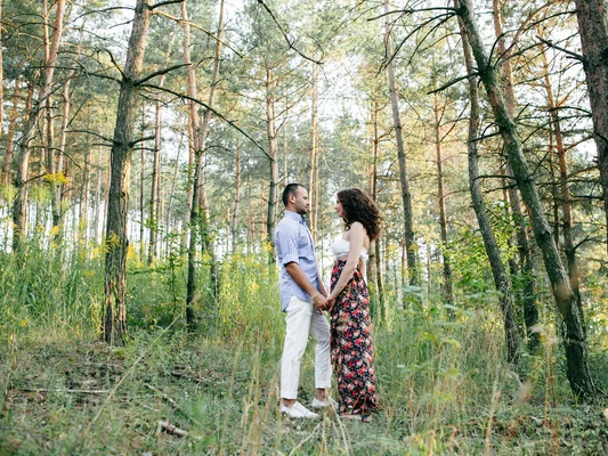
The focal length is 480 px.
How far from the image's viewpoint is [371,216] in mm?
4469

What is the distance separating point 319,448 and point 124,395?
173 centimetres

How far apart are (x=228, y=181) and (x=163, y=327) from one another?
26462 millimetres

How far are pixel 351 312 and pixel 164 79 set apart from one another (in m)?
19.8

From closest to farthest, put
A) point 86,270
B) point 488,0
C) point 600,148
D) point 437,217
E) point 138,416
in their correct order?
point 138,416 → point 600,148 → point 86,270 → point 488,0 → point 437,217

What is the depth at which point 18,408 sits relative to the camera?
9.09ft

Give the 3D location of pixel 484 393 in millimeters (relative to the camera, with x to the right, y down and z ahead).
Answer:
(1726, 1589, 4616)

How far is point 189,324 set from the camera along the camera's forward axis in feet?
23.0

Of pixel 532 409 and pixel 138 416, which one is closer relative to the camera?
pixel 138 416

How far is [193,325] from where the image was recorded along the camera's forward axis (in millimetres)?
7100

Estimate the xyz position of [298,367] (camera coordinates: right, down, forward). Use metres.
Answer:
(-0.05, 1.20, 4.11)

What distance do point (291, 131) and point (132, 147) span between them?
25248 millimetres

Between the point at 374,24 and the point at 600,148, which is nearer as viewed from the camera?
the point at 600,148

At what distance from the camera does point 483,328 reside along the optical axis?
5.55 m

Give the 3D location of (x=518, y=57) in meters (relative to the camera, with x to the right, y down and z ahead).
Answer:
(4.14, -3.29, 9.31)

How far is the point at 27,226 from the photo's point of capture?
683cm

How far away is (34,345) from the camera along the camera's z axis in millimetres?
4894

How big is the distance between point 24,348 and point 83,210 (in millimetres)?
25808

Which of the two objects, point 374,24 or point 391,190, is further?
point 391,190

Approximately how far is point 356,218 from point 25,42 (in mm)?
13437

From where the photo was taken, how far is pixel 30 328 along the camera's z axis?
5.30m

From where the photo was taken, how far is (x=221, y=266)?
24.4 ft

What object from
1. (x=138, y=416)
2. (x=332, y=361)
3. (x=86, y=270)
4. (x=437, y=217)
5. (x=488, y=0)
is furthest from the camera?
(x=437, y=217)
